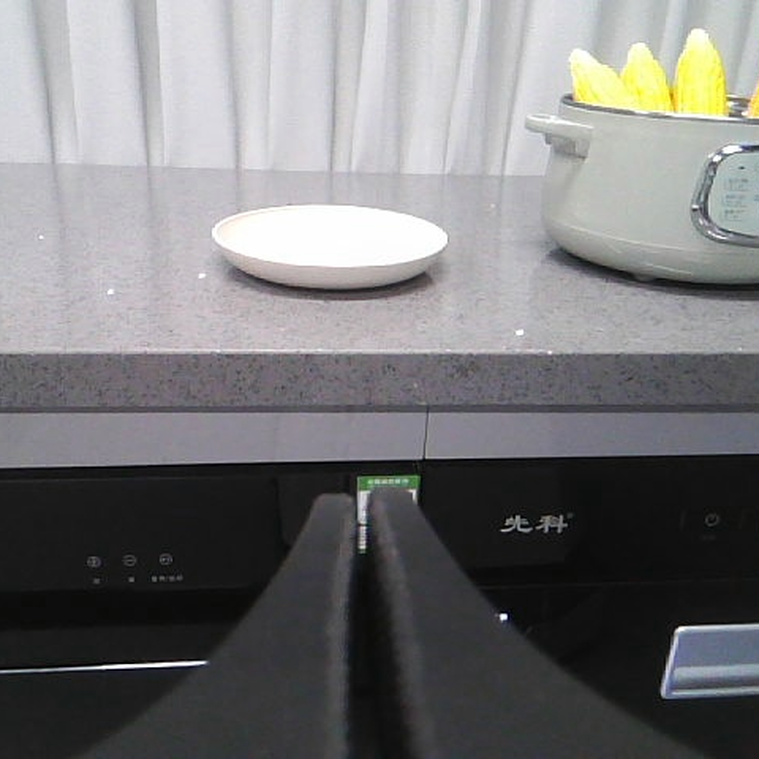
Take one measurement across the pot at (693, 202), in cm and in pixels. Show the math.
Physical size ≈ 12.5 cm
Opposite edges: (692, 280), (695, 116)
Apparent size = √((695 − 692)² + (280 − 116)²) = 164 px
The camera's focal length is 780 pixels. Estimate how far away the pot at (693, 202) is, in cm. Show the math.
Depth = focal length × physical size / apparent size = 780 × 12.5 / 164 = 59.5 cm
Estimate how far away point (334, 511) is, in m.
0.108
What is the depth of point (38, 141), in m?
1.066
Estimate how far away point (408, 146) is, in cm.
110.8
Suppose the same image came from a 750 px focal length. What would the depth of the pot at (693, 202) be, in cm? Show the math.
Depth = focal length × physical size / apparent size = 750 × 12.5 / 164 = 57.2 cm
